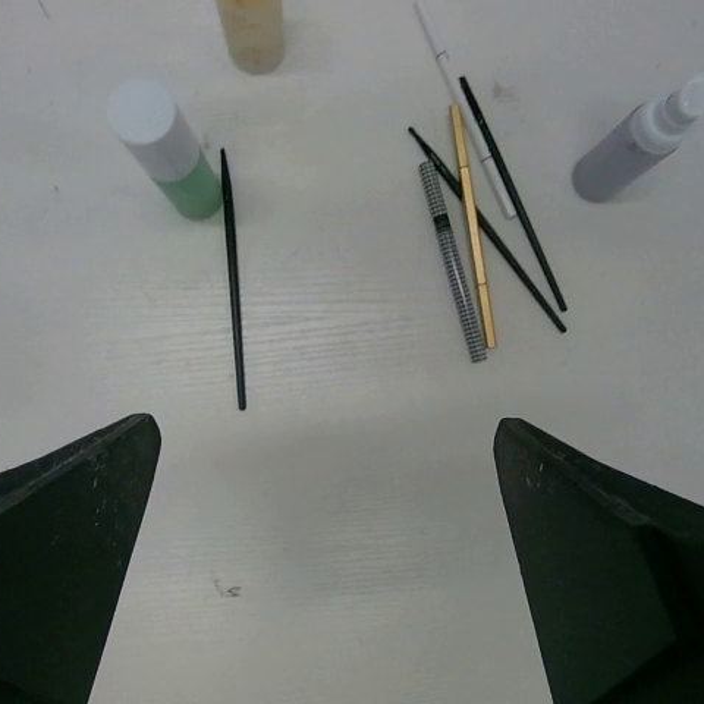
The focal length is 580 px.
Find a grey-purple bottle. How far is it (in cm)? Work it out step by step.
Location: (640, 140)
Endpoints: (631, 114), (663, 157)
Apparent size = sqrt((663 - 631)^2 + (157 - 114)^2) = 54 px
True size ≈ 2.9 cm
Depth = focal length * true size / apparent size = 580 * 2.9 / 54 = 31.1 cm
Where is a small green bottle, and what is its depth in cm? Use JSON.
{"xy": [166, 151], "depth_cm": 25.2}
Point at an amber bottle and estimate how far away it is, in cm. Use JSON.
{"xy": [251, 30], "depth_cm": 31.5}
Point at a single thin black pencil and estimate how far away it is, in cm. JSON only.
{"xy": [232, 277], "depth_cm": 35.0}
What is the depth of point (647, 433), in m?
0.361
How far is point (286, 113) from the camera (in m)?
0.359
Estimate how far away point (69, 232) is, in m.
0.348
